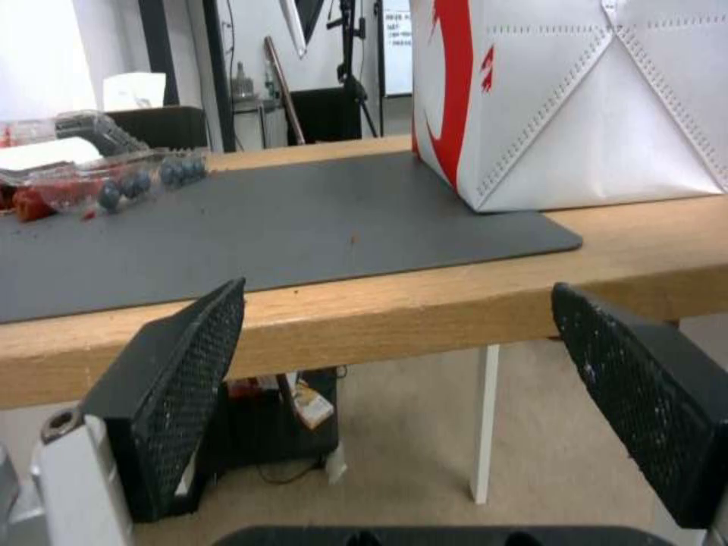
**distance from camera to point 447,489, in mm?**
1061mm

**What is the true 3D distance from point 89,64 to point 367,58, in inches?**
79.6in

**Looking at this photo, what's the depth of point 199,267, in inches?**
9.4in

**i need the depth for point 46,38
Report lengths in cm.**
68.0cm

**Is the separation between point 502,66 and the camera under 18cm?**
nope

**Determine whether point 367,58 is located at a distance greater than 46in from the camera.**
yep

